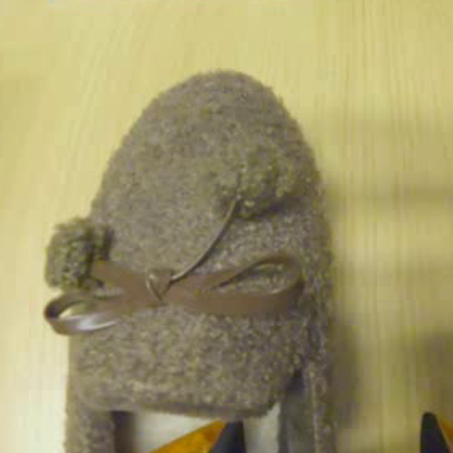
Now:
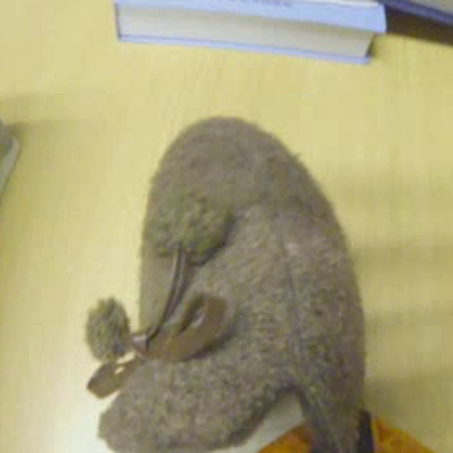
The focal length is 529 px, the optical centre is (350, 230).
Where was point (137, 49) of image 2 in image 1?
[69, 4]
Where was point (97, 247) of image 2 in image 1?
[18, 211]
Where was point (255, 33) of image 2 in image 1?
out of view
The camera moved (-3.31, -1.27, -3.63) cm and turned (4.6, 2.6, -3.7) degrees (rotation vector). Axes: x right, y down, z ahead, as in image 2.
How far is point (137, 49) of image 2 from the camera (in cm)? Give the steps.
In image 1: (69, 4)
Lens distortion: too large to triangulate
Depth ~ 28.5 cm
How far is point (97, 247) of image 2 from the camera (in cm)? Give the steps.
In image 1: (18, 211)
Lens distortion: too large to triangulate
Depth ~ 22.4 cm
